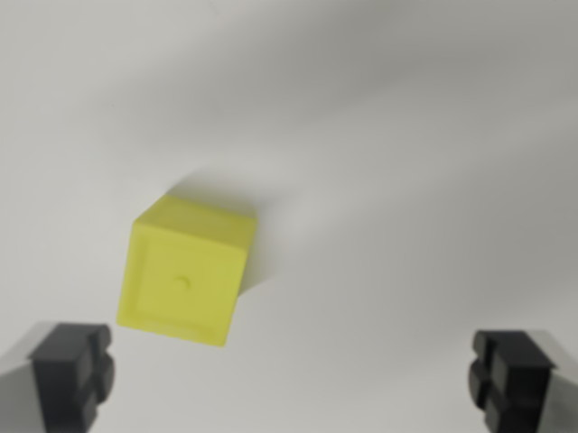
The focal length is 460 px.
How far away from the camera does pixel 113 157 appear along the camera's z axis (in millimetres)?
252

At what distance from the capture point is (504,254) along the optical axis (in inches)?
10.58

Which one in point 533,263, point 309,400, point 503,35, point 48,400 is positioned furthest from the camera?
point 309,400

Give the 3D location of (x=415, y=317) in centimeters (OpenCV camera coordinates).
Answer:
(7.3, 6.1, 28.0)

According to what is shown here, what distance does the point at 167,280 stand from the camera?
0.216 m

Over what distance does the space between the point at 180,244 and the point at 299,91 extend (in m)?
0.101

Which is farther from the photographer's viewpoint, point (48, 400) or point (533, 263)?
point (533, 263)

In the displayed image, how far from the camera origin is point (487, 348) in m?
0.104

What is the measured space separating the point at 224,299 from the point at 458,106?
158mm

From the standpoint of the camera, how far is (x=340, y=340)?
0.285 meters

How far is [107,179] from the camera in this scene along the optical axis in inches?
10.06

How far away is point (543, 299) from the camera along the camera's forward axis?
0.908 feet

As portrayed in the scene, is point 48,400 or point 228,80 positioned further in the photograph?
point 228,80

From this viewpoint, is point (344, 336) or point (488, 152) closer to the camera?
point (488, 152)

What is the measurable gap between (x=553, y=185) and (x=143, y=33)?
9.24 inches

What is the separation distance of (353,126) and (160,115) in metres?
0.104

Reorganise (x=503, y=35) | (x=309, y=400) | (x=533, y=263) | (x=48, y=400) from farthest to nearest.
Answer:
(x=309, y=400), (x=533, y=263), (x=503, y=35), (x=48, y=400)

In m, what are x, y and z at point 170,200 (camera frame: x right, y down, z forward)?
(-0.069, -0.009, 0.252)

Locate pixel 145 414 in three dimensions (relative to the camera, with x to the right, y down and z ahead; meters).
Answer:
(-0.098, 0.128, 0.300)

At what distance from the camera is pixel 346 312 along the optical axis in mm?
279

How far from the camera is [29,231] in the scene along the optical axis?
0.866 feet

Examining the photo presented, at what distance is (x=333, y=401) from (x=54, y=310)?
0.599 feet

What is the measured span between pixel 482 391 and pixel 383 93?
173 millimetres
